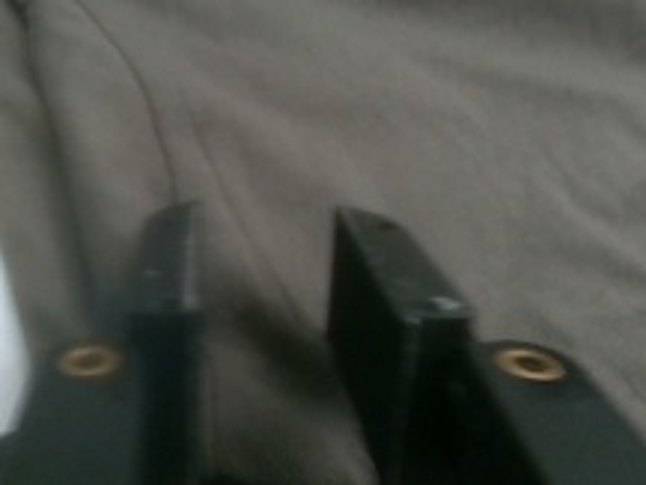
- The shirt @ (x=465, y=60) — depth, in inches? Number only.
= 7.0
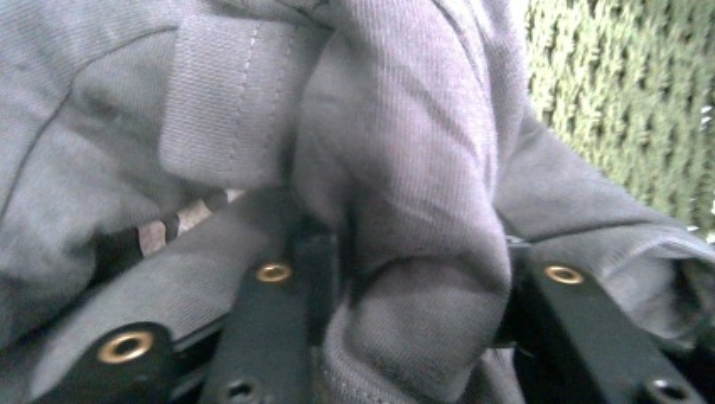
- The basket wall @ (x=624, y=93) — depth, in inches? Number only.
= 5.6
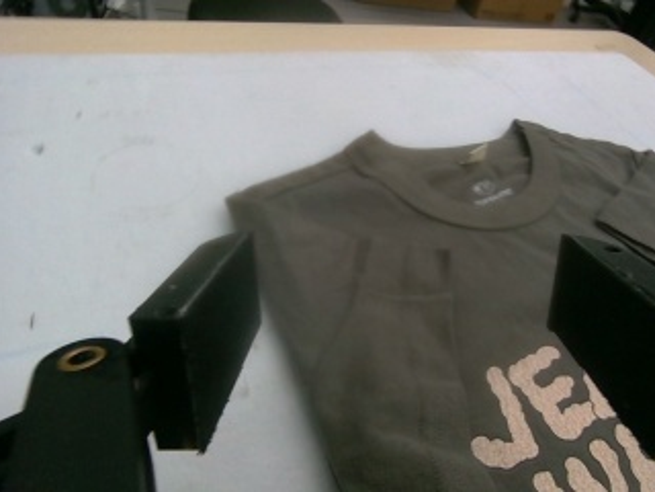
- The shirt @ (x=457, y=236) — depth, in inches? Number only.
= 9.0
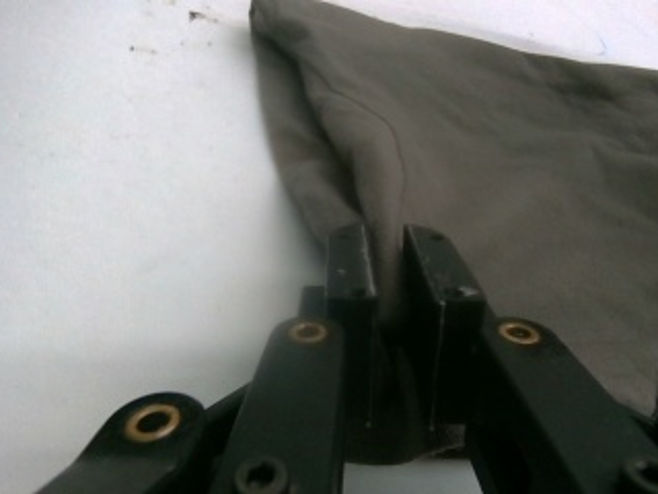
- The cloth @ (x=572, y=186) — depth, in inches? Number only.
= 7.4
